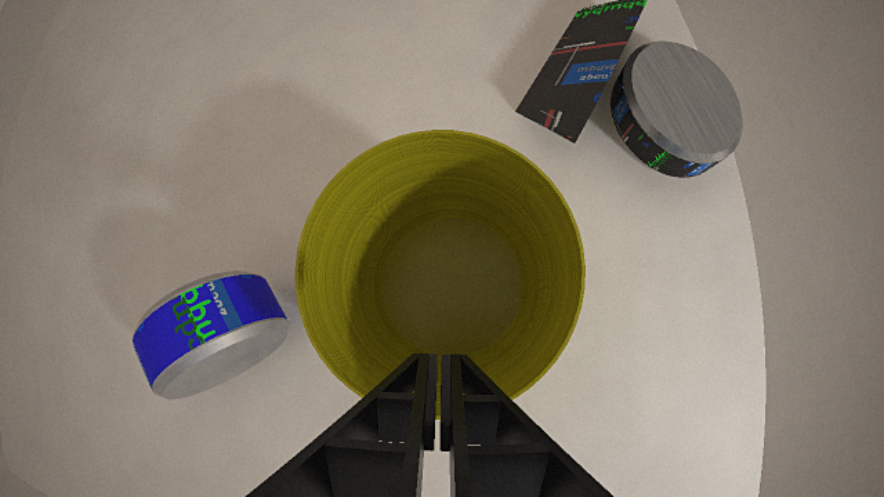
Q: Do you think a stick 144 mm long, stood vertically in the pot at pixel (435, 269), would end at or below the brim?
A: no
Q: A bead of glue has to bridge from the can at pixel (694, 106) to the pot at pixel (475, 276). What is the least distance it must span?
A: 91 mm
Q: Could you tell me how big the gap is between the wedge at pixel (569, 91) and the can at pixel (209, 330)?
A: 176 mm
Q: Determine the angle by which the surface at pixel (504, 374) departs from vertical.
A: 6°
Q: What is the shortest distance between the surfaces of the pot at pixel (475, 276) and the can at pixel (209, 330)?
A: 37 mm
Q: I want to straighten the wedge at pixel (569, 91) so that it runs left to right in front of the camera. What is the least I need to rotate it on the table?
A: 59°
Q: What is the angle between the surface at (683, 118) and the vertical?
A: 90°
